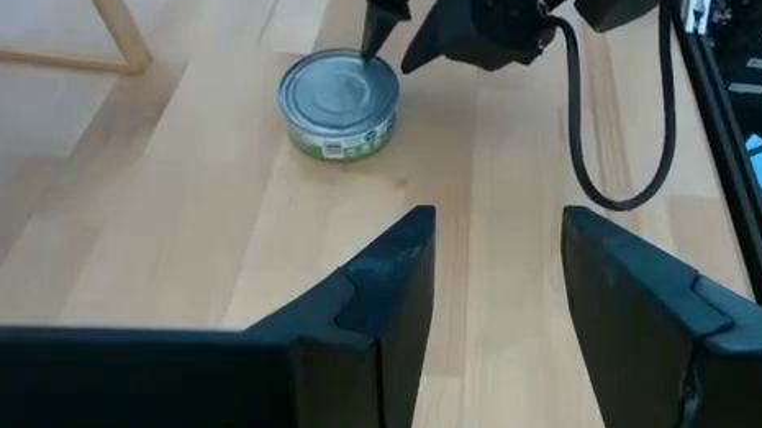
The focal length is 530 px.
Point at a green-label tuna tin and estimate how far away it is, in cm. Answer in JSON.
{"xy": [340, 89], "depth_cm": 38.0}
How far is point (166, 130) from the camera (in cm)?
38.3
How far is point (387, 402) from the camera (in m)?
0.061
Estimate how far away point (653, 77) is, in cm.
46.1
